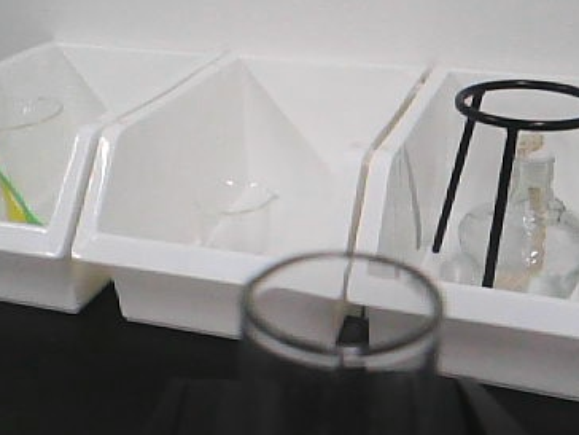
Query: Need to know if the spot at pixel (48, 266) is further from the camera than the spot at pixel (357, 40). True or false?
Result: false
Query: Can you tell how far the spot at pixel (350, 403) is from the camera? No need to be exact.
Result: The spot at pixel (350, 403) has a depth from the camera of 9 centimetres.
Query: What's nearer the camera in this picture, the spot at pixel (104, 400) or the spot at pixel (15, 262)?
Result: Between the spot at pixel (104, 400) and the spot at pixel (15, 262), the one closer to the camera is the spot at pixel (104, 400).
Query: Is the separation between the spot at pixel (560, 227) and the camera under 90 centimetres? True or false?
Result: true
